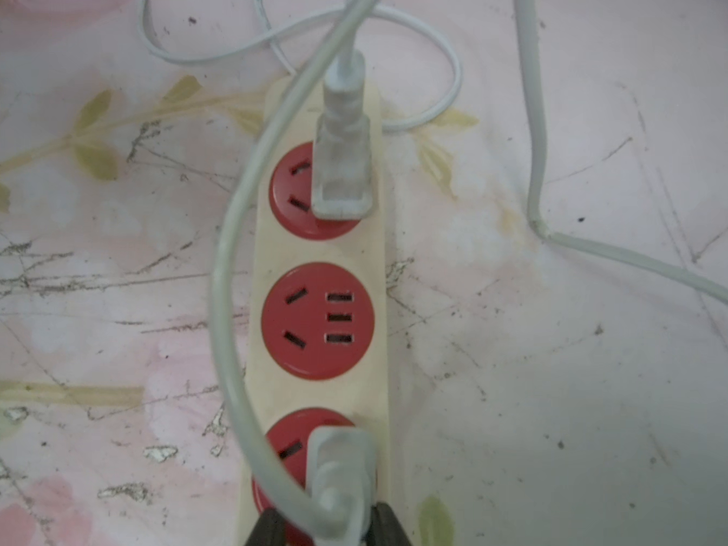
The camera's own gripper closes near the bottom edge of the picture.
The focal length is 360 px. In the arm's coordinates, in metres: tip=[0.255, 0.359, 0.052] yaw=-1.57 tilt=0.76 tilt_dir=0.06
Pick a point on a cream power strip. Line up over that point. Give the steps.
Cream power strip: at (323, 251)
Where the gripper would land: (327, 498)
Offset right in the picture ~ -0.001 m
Offset up in the picture ~ 0.078 m
Picture right, in the arm's axes = (cos(yaw), sin(yaw)) = (cos(-1.57), sin(-1.57)) = (0.001, -1.000)
Picture up, in the arm's axes = (-sin(yaw), cos(yaw)) = (1.000, 0.001)
Move = offset right * picture right + offset up * picture up = -0.001 * (0.001, -1.000) + 0.078 * (1.000, 0.001) = (0.078, 0.001) m
Target = tip + move = (0.255, 0.359) + (0.078, 0.001) = (0.333, 0.360) m
Distance to move = sqrt(0.078**2 + 0.001**2) = 0.078 m
Lined up to begin with (within 0.02 m)? 0.078 >= 0.02, so no
